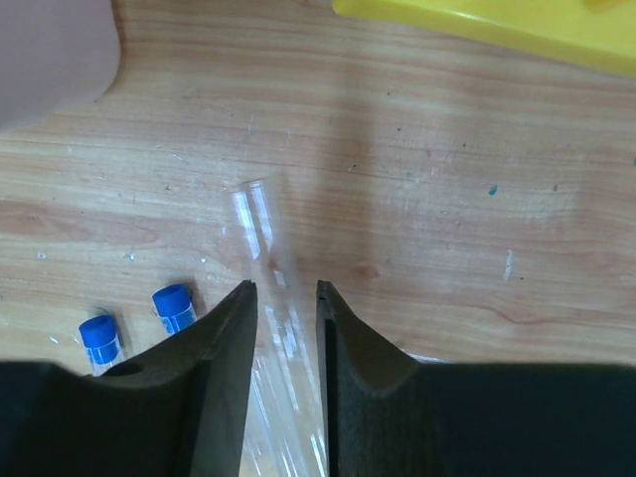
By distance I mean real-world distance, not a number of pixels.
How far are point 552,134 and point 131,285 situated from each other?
0.541ft

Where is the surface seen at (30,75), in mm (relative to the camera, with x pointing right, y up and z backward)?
(-68, 39, -97)

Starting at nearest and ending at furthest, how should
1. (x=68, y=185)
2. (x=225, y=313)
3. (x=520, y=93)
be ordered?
(x=225, y=313)
(x=520, y=93)
(x=68, y=185)

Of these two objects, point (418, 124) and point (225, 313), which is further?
point (418, 124)

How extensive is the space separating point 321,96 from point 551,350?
0.129 metres

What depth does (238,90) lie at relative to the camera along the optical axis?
14.5 centimetres

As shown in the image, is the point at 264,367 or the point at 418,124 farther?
the point at 264,367

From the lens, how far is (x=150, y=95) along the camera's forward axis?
0.147 meters

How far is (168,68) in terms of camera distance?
0.144m

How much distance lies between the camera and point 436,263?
0.159 meters

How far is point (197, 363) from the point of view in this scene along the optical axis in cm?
7.7

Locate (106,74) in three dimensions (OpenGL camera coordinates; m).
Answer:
(-0.068, 0.053, -0.133)

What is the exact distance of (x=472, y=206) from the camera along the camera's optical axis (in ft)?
0.497

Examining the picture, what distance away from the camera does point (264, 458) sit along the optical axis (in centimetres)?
19.5

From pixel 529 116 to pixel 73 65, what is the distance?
13.8 centimetres

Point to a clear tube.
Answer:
[257,225]

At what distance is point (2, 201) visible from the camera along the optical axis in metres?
0.165

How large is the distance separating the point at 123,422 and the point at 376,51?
0.420ft
